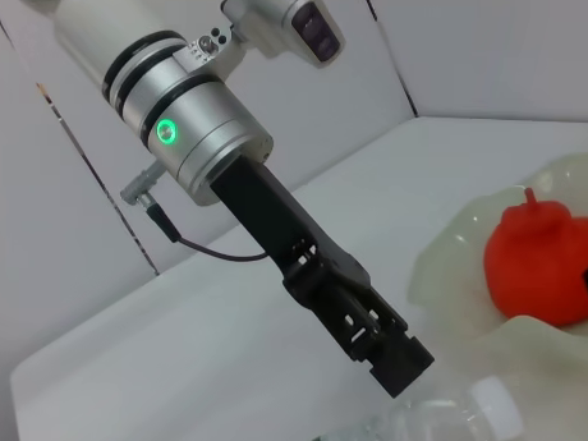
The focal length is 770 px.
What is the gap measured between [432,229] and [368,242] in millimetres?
71

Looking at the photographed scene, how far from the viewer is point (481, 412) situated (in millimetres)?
392

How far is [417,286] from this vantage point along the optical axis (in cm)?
53.4

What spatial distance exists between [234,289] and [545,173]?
0.359 m

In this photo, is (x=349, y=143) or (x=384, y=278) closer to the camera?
(x=384, y=278)

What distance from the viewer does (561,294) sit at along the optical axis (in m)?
0.467

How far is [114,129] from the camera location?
934 mm

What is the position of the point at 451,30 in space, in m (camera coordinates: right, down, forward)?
(0.177, -0.214, 0.877)

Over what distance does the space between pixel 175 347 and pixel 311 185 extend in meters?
0.329

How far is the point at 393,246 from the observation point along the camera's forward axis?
2.351 feet

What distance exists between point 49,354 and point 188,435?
363mm

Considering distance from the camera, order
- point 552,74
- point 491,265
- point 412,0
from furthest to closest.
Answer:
point 412,0, point 552,74, point 491,265

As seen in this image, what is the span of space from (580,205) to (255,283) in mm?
354

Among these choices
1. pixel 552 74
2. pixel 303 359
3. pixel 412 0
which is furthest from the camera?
pixel 412 0

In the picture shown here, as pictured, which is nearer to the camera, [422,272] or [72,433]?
[422,272]

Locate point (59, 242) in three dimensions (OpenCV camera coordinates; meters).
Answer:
(-0.279, 0.026, 0.935)

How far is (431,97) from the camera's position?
0.996 m

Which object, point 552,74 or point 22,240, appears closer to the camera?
point 552,74

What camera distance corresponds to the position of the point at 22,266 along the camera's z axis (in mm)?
925

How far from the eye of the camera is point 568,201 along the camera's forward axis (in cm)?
55.2

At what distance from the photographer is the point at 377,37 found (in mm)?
1018

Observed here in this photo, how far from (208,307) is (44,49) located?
0.355 meters

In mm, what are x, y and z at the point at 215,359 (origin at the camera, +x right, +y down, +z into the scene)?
(-69, 123, 678)
